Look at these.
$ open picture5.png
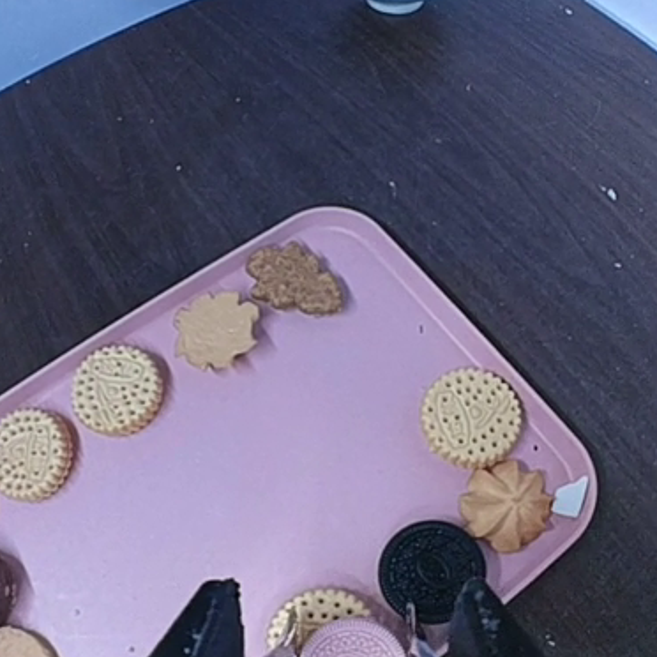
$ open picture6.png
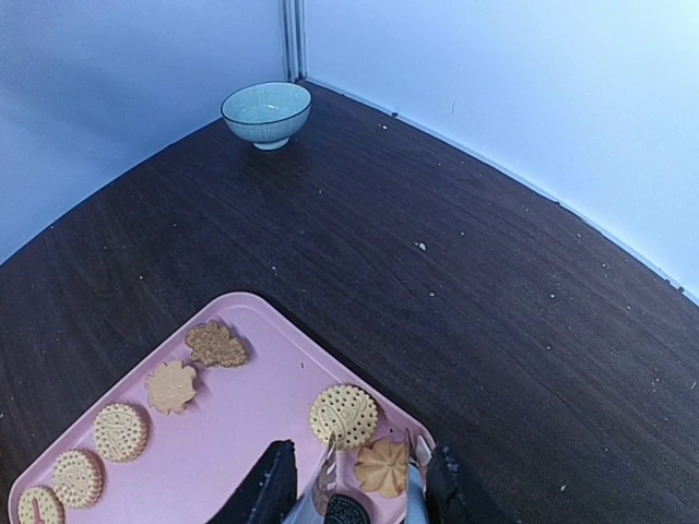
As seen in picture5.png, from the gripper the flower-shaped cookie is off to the right.
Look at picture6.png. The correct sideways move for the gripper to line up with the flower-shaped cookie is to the left.
